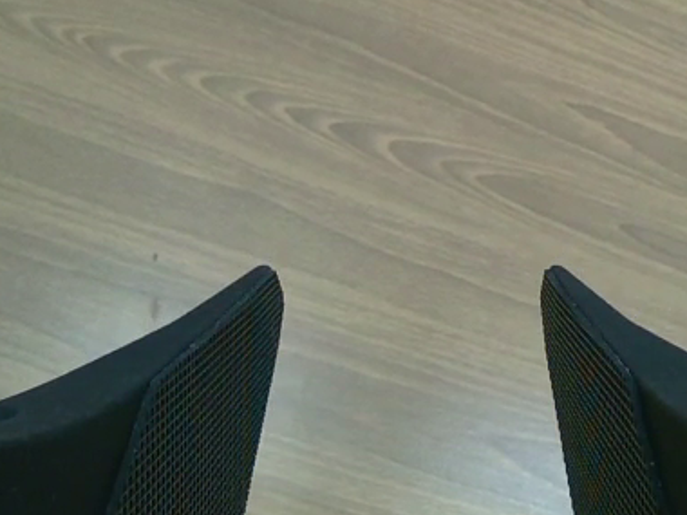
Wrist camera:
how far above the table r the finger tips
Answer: The drop is 0.224 m.
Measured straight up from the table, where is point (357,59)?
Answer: Its height is 0.000 m.
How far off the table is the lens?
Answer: The camera is at 0.364 m.
